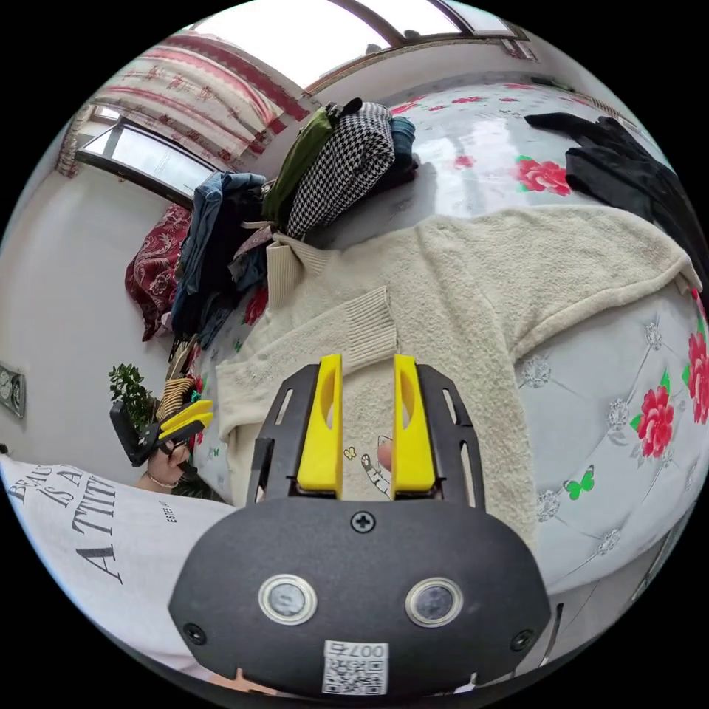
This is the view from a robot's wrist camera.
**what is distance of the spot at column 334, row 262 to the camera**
0.361 meters

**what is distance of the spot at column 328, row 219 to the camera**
0.426 meters

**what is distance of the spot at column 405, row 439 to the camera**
0.071 meters

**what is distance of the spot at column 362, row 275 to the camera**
0.322 meters

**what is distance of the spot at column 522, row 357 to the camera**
0.178 meters

